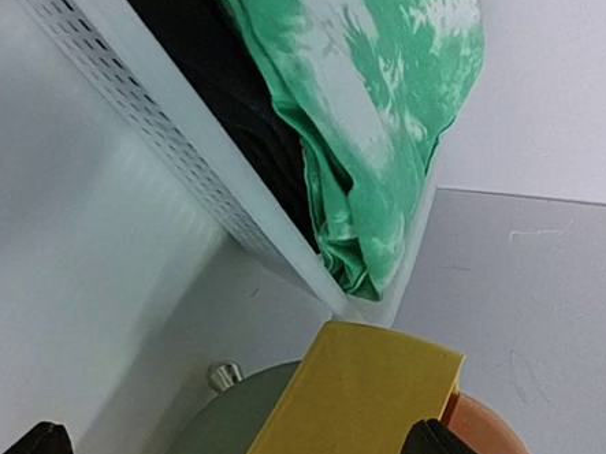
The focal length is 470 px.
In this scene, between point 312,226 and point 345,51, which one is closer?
point 345,51

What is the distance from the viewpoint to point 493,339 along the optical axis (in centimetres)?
44.4

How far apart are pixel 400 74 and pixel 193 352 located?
9.07 inches

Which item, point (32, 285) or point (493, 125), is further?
point (493, 125)

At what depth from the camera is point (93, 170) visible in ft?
0.751

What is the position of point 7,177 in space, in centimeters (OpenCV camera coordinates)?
(-13.6, -2.3, 18.7)

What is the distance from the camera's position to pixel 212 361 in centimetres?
33.2

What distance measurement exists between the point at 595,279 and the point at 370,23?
1.219 ft

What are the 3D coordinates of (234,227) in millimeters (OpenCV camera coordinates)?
(-43, 0, 295)

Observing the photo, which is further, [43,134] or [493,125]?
[493,125]

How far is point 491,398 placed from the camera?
1.357 feet

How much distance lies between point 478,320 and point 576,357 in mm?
112

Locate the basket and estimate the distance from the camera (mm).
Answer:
(129, 62), 126 mm

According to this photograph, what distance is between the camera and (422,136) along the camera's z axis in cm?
31.9

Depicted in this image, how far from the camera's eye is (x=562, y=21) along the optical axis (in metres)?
0.313

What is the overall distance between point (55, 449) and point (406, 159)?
22.8 cm

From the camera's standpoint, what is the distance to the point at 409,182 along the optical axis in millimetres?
258

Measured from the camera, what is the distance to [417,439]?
0.098m
